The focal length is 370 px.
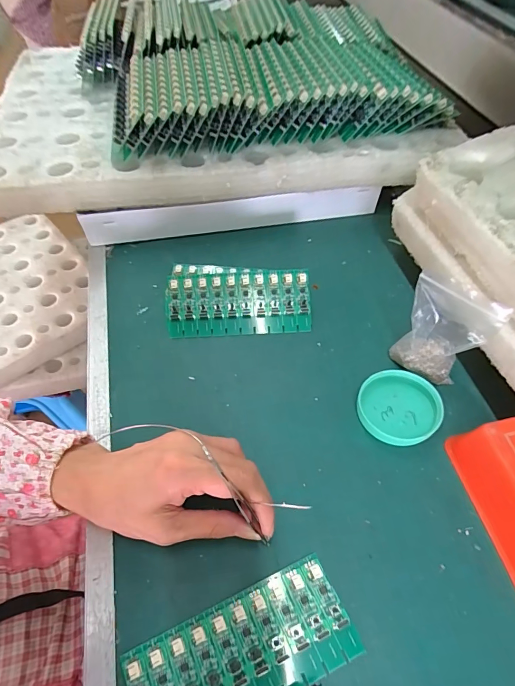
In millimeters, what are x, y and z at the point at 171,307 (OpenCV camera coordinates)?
(-87, -29, 379)

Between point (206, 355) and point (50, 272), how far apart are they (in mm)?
492

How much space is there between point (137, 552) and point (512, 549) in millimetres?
257

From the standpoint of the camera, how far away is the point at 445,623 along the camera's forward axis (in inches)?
8.27

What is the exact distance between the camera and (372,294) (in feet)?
1.338

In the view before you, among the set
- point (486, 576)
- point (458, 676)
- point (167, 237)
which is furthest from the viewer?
point (167, 237)

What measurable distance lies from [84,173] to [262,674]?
0.471 meters

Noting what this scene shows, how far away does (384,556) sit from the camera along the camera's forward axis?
23.9cm

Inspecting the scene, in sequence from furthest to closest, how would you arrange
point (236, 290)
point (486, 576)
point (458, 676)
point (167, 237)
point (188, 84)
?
point (188, 84) > point (167, 237) > point (236, 290) > point (486, 576) > point (458, 676)

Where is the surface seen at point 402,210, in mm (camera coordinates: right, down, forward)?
(146, -127, 409)

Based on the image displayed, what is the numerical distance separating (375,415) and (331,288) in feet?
0.524

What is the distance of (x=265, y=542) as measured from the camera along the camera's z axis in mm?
244

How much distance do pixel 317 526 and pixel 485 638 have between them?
120mm

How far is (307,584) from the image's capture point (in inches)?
8.85

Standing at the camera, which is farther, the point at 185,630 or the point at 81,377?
the point at 81,377

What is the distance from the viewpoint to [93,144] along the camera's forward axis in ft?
1.510

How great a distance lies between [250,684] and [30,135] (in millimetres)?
575

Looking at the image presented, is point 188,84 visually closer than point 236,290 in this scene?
No

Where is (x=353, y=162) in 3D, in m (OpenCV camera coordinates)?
(0.102, -0.185, 0.443)

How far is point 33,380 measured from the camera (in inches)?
23.33

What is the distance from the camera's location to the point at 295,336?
14.69 inches

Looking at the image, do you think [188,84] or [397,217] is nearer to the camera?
[397,217]

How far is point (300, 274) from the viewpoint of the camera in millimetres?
386
